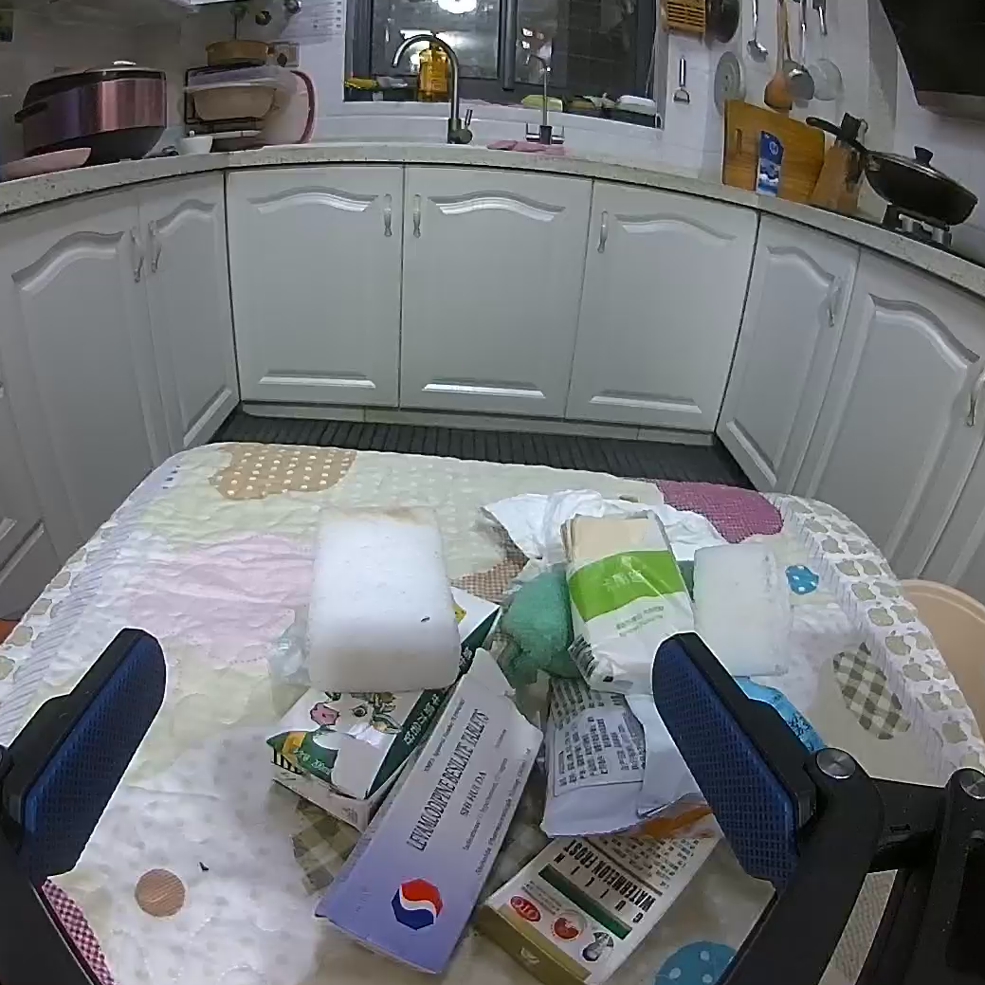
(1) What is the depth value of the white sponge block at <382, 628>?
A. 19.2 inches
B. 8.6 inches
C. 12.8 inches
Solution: B
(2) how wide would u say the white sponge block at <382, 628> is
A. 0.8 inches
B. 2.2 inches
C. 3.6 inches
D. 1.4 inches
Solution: B
